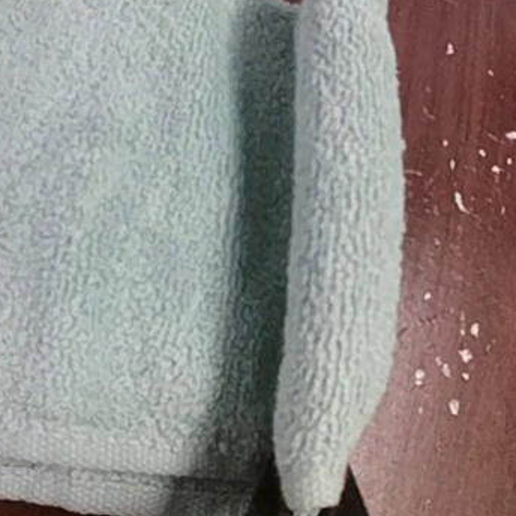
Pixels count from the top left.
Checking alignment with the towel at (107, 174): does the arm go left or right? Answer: Left.
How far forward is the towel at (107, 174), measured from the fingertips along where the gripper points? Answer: Approximately 0.024 metres.
